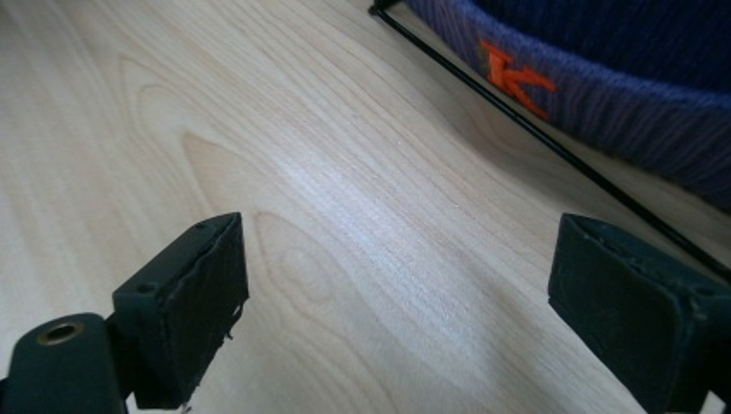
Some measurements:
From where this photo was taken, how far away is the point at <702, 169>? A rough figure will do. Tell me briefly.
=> Maybe 117 millimetres.
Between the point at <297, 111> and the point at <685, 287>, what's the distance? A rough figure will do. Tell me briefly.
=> 147 millimetres
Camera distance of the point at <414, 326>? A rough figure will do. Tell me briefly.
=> Somewhere near 124 millimetres.
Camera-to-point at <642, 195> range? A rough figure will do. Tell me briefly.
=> Its depth is about 137 millimetres.
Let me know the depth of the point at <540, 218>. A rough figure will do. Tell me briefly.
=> The depth is 137 millimetres.
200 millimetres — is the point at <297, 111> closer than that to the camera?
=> Yes.
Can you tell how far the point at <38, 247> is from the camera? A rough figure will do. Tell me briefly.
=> Around 149 millimetres.
